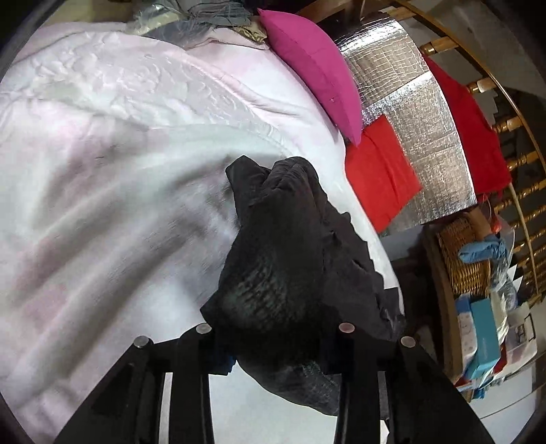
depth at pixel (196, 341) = 7.3 cm.
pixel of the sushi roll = Not in frame.
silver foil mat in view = Yes.
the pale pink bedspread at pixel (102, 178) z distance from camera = 11.6 cm.
